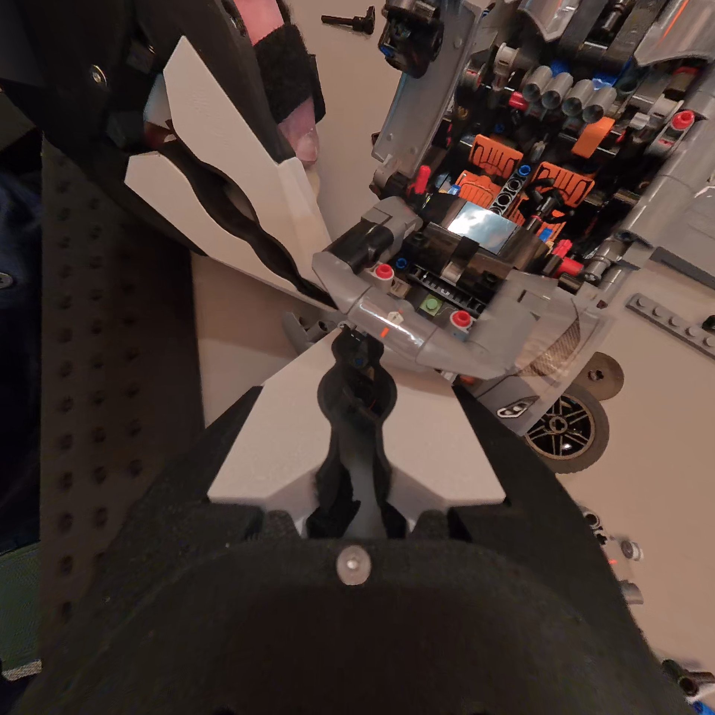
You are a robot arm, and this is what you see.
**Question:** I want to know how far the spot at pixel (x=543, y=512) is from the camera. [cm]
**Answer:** about 6.1 centimeters

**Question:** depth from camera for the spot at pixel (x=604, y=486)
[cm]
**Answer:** about 14.1 centimeters

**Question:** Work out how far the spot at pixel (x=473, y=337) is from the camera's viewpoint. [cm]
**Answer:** about 9.1 centimeters

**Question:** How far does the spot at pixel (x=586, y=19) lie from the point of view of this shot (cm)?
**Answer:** about 10.5 centimeters

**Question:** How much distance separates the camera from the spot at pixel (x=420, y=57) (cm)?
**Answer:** about 10.2 centimeters

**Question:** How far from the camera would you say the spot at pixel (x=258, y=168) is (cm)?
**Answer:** about 10.9 centimeters

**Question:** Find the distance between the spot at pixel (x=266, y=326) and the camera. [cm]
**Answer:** about 18.6 centimeters

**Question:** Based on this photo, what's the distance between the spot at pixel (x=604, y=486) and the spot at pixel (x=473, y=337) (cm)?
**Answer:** about 11.7 centimeters

